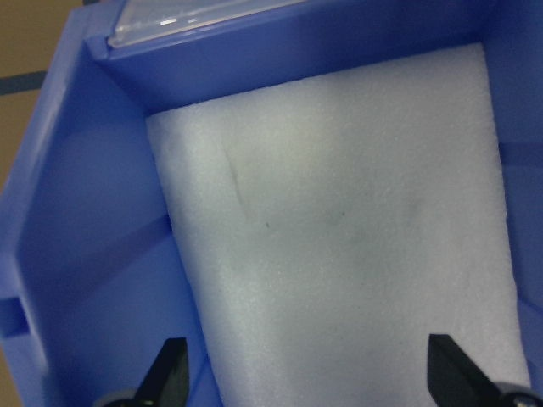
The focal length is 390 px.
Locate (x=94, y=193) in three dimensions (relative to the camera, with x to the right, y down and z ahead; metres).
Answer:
(-0.068, -0.004, 0.150)

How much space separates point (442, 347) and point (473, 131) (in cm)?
11.8

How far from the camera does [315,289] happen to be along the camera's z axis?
0.213 metres

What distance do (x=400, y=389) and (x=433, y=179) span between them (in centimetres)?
11.7

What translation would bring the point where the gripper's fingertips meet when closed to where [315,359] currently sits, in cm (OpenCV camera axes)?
(1.0, 2.7, 5.7)

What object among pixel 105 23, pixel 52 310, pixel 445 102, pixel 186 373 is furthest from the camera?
pixel 445 102

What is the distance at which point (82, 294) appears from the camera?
132 millimetres

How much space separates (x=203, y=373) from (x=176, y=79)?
15.4cm

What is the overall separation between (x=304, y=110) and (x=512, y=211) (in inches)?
4.62

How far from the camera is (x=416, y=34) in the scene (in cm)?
18.6

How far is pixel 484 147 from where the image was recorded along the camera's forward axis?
0.201 meters

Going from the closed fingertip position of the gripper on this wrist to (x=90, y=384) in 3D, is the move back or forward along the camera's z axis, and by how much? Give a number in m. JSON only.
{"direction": "back", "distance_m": 0.033}

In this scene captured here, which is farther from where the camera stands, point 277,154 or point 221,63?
point 277,154

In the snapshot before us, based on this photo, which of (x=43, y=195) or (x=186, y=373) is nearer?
(x=43, y=195)

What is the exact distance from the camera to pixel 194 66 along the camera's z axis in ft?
0.590

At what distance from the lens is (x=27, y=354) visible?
110 millimetres

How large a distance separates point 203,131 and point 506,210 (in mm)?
163

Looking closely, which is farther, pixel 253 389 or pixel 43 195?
pixel 253 389

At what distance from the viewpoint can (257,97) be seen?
204 millimetres

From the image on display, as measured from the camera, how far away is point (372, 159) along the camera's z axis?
204 mm

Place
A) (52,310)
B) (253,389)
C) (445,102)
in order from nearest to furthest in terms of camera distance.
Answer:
(52,310) → (445,102) → (253,389)

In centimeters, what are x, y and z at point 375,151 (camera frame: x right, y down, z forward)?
(5.3, -2.8, 20.3)

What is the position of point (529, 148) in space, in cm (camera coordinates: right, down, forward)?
(11.4, -2.5, 17.6)

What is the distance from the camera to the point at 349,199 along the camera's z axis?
207 mm

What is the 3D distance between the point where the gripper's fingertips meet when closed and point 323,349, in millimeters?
62

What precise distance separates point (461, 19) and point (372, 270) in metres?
0.129

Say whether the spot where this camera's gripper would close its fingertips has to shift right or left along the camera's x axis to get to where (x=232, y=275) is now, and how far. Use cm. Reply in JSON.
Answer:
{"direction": "left", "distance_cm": 3.5}
